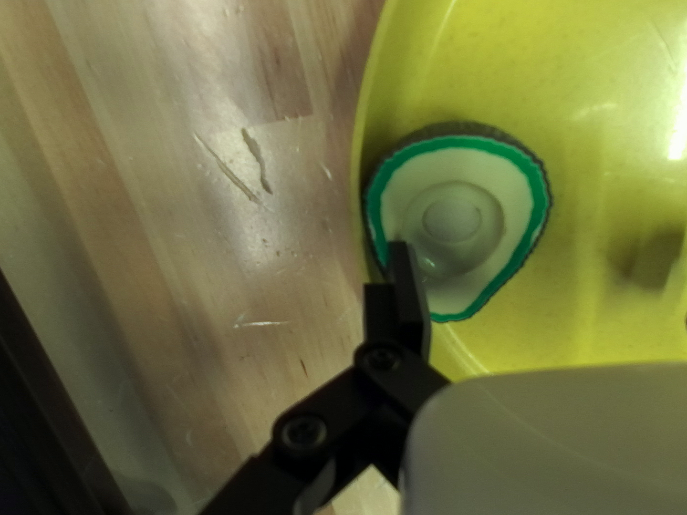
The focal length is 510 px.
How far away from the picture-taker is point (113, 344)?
8.17 inches

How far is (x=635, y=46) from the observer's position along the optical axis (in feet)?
0.440

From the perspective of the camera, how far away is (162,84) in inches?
6.12

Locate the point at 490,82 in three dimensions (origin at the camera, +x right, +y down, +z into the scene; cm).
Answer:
(4.1, -4.9, 14.2)

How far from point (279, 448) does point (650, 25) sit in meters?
0.138

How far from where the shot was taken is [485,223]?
140 mm

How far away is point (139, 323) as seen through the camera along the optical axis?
201 mm

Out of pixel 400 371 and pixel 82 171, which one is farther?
pixel 82 171

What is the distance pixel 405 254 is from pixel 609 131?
0.232ft

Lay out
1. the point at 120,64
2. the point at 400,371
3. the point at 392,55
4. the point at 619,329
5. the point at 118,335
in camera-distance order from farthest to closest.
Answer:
the point at 118,335 > the point at 619,329 > the point at 120,64 > the point at 392,55 > the point at 400,371

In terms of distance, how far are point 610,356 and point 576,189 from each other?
0.068 m

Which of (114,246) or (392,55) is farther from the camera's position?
(114,246)

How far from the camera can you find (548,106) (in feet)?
0.470

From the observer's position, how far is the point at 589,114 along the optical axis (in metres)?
0.143

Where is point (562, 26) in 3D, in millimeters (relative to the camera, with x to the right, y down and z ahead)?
(58, -61, 133)

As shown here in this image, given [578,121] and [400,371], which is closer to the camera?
[400,371]

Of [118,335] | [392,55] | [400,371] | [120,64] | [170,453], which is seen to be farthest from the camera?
[170,453]

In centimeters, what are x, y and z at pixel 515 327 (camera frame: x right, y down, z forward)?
(6.1, 2.5, 17.9)

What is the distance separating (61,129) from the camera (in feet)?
0.545

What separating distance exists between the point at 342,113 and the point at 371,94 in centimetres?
2.5

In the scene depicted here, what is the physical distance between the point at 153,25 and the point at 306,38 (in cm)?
4.5

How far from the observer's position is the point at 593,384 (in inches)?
2.94
